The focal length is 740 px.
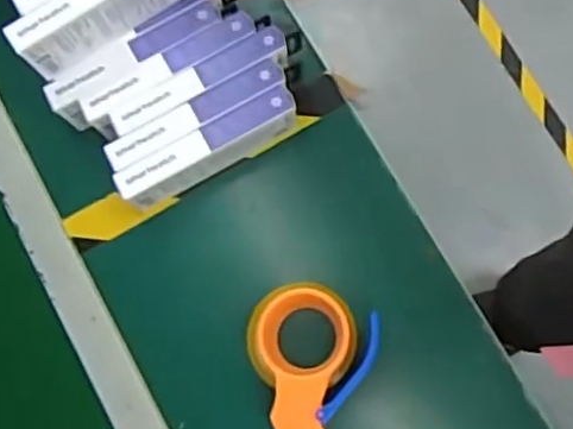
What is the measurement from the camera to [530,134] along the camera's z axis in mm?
1608

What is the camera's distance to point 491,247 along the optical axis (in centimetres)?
155.4

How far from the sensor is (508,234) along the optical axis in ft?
5.143

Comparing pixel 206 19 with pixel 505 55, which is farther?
pixel 505 55

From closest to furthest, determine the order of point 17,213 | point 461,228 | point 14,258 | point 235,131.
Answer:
point 235,131 < point 17,213 < point 14,258 < point 461,228

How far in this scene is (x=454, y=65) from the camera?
159.8 cm

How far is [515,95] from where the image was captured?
1.608 metres

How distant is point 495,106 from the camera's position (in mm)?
1612

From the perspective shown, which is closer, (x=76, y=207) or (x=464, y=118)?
(x=76, y=207)

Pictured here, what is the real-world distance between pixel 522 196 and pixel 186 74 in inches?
43.39

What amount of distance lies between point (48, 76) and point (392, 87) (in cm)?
102.7

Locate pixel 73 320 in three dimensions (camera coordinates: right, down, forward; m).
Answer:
(-0.201, 0.099, 0.722)

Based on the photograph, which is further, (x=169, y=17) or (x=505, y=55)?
(x=505, y=55)

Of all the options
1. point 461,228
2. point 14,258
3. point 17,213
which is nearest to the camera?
point 17,213

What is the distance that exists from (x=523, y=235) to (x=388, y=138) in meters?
0.357

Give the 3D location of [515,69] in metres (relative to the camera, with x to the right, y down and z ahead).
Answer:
(0.503, -0.319, 1.584)

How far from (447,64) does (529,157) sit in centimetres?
27.4

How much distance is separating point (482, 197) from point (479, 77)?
0.266 meters

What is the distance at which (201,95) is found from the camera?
26.59 inches

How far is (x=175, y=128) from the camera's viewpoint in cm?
67.3

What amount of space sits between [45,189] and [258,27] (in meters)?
0.269

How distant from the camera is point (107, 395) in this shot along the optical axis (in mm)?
712

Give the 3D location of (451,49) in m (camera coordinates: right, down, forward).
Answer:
(0.364, -0.365, 1.594)
